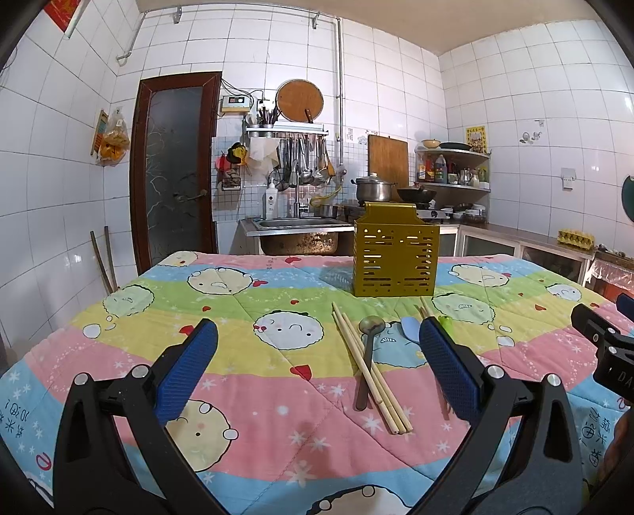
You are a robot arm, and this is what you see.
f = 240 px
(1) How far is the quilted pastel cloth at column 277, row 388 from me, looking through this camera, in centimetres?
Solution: 20.6cm.
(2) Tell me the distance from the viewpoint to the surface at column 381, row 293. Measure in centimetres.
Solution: 42.2cm.
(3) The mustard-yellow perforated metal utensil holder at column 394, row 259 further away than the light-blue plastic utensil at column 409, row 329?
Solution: Yes.
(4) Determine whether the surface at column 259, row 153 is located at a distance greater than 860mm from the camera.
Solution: Yes.
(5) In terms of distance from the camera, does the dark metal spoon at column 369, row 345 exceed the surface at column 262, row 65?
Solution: No.
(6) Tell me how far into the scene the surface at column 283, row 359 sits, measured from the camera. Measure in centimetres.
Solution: 25.3cm.
